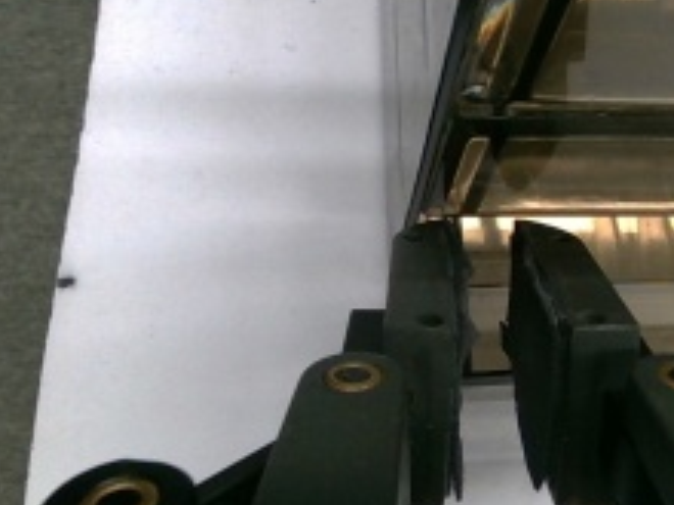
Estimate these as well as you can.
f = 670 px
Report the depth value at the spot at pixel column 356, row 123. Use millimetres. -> ~157 mm
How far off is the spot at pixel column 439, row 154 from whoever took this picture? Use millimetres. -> ~77 mm
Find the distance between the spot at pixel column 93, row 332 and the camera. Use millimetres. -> ~142 mm
